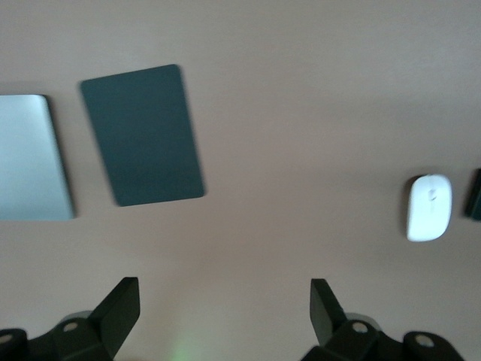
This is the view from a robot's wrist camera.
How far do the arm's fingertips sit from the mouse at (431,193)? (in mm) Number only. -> 408
